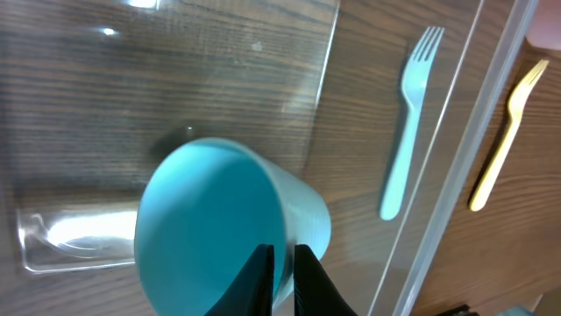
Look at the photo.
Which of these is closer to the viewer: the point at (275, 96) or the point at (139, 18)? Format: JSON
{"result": "point at (139, 18)"}
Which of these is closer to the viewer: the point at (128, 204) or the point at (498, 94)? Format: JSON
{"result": "point at (128, 204)"}
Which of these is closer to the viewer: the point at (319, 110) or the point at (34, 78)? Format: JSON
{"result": "point at (34, 78)"}
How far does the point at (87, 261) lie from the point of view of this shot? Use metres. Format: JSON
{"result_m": 0.16}
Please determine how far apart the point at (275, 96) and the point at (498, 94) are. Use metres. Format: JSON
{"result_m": 0.23}
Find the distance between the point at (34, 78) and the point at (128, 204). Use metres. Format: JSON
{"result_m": 0.08}
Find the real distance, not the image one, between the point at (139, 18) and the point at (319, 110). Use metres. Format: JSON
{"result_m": 0.12}
